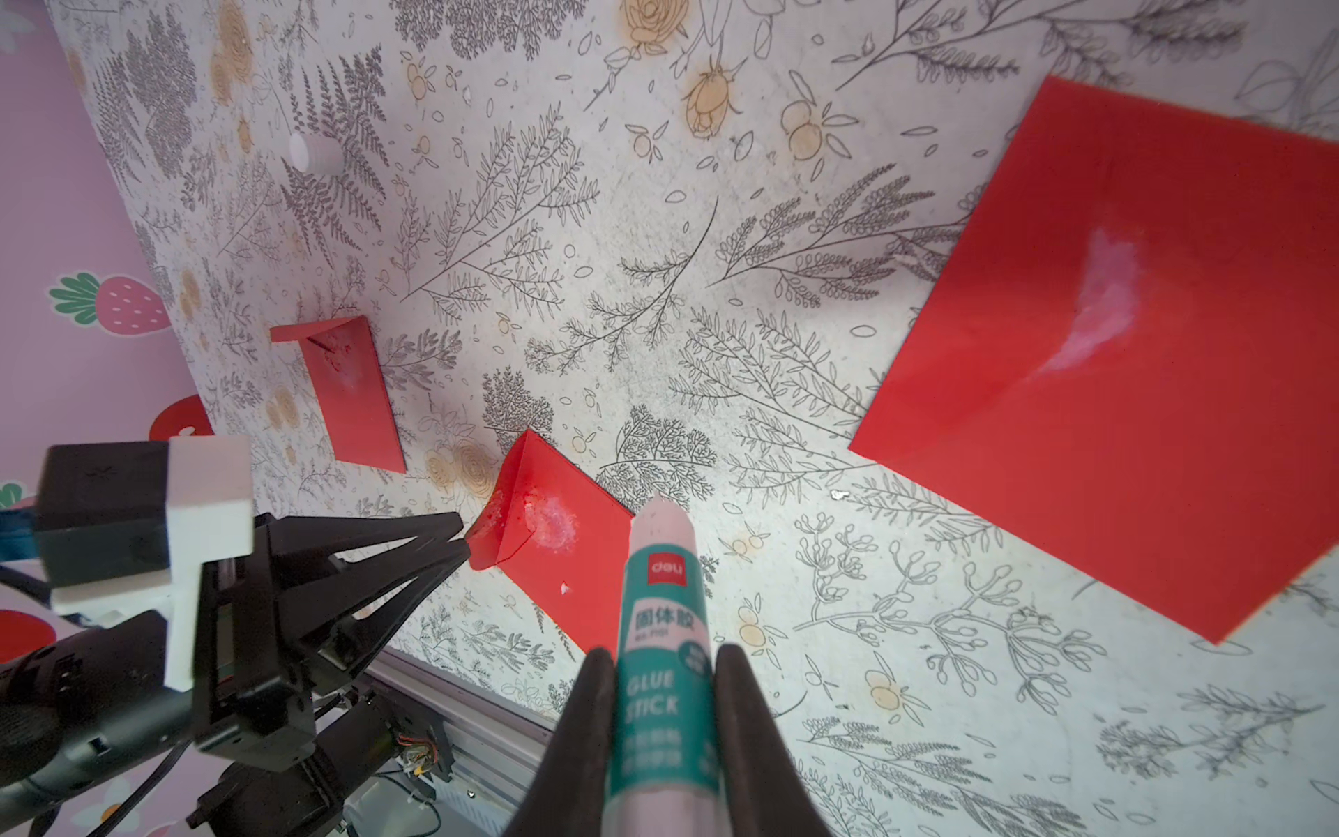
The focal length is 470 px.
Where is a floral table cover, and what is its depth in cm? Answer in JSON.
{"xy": [639, 219], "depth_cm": 19.7}
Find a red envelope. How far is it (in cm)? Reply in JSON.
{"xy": [337, 344], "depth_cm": 35.5}
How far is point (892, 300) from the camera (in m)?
0.156
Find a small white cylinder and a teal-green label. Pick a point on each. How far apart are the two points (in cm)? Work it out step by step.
Small white cylinder: pixel (318, 152), depth ≈ 28.1 cm
Teal-green label: pixel (667, 716), depth ≈ 7.4 cm
Gap across the image ≈ 28.0 cm
Depth gap = 28.1 - 7.4 = 20.7 cm
Distance = √(gap across the image² + depth gap²) = √(28.0² + 20.7²) = 34.8 cm
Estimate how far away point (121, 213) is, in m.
0.557
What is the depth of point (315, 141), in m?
0.280
